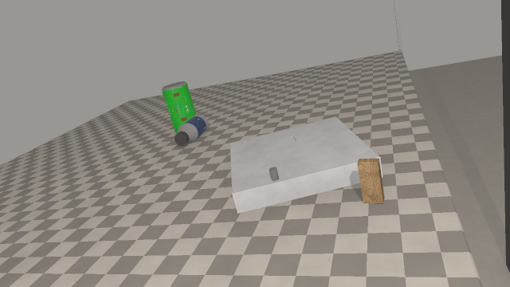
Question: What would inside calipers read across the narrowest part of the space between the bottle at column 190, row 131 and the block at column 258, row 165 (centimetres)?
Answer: 16.1 cm

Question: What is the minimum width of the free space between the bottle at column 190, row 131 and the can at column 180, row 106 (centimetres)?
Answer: 2.1 cm

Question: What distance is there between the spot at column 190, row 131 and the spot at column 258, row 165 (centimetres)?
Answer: 31.7 cm

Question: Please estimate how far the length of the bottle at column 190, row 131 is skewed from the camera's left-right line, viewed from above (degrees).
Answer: 74°

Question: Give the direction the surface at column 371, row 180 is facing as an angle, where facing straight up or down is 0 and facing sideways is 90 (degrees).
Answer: 90°

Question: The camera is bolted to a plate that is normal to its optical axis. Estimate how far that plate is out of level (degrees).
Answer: 71°

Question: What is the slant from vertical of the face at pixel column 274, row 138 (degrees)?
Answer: 90°

